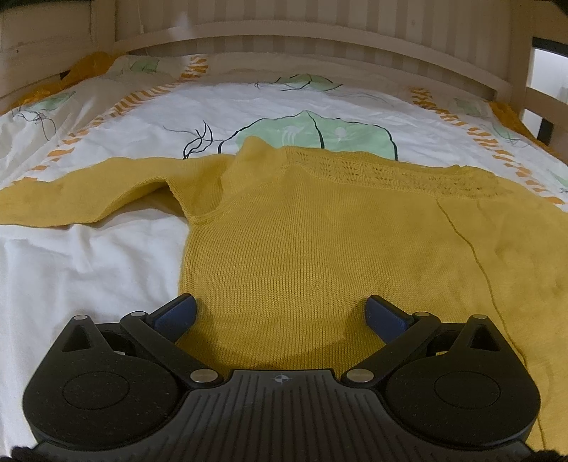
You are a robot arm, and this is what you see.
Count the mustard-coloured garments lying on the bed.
One garment

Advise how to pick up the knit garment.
Pinch a fold gently and lift slowly

Is the camera closer to the bedsheet at (x=266, y=107) than to the surface at (x=165, y=51)? Return a boolean.
true

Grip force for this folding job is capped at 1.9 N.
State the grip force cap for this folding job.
1.9 N

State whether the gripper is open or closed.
The gripper is open.

Depth to the wooden slatted headboard at (x=320, y=39), please.
The picture puts the wooden slatted headboard at (x=320, y=39) at a depth of 77.3 cm.

Tell me which of the mustard yellow knit sweater at (x=320, y=242) and the surface at (x=385, y=48) is more distant from the lens.
Seen from the camera, of the mustard yellow knit sweater at (x=320, y=242) and the surface at (x=385, y=48) the further one is the surface at (x=385, y=48).

